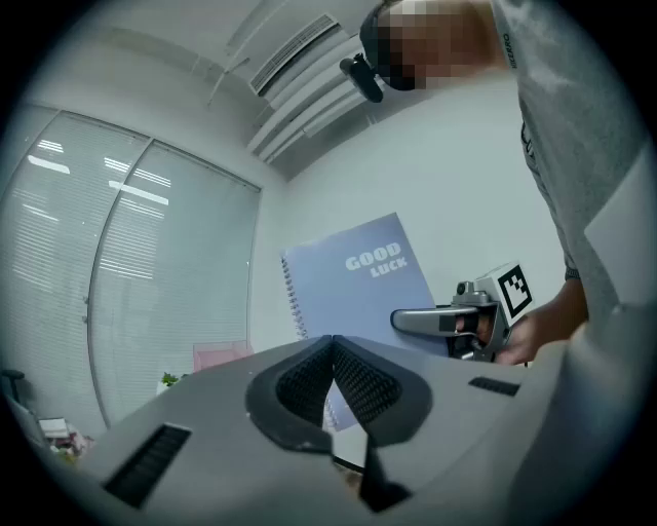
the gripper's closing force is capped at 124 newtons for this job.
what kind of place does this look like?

an indoor room, maybe an office

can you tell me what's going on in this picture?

a person wearing a head-mounted device and a grey top is using a hand-held gripper next to a blue spiral notebook that says good luck, with another gripper's jaws in the foreground.

i need the depth for the point at (418, 196)
[cm] Tell me briefly.

Close to 76.1 centimetres.

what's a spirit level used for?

it's used to check whether a surface is perfectly horizontal or vertical.

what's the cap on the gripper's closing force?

the closing force is capped at 124 newtons.

What's the camera depth reading for the point at (290, 323)? [cm] Answer in a sentence.

Its depth is about 118.8 centimetres.

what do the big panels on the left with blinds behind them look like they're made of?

glass

Along the viewing direction, how far away is the point at (316, 237)? [cm] Tell me briefly.

Maybe 117.7 centimetres.

Quick one: the notebook at (359, 283) nearer the lens than the point at (213, 260)? Answer yes or no.

yes

